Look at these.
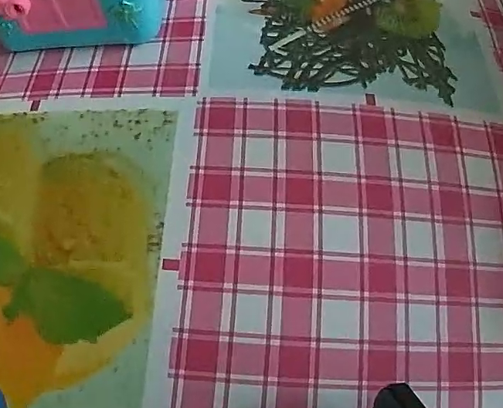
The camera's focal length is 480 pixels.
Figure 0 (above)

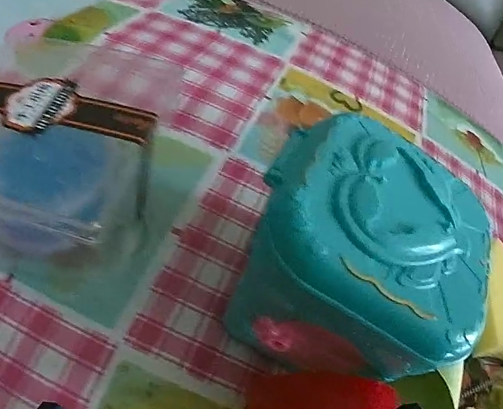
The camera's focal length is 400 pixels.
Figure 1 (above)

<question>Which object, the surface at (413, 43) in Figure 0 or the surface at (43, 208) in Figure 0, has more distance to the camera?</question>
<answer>the surface at (413, 43) in Figure 0</answer>
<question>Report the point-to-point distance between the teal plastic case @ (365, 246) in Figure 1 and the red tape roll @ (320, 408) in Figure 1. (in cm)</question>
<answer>~5.6 centimeters</answer>
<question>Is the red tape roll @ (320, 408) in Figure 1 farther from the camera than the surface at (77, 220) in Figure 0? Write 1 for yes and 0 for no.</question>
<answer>0</answer>
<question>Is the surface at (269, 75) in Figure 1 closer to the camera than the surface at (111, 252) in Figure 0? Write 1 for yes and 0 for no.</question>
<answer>0</answer>
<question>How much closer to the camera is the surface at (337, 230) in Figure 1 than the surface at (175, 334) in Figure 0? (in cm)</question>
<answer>2.3 centimeters</answer>
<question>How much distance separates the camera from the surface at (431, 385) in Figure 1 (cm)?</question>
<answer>~13.0 centimeters</answer>
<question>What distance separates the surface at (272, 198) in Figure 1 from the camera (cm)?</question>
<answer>~11.6 centimeters</answer>
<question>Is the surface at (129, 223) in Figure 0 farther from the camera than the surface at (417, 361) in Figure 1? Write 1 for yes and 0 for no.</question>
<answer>1</answer>
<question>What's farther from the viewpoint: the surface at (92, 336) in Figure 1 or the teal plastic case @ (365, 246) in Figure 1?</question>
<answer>the surface at (92, 336) in Figure 1</answer>
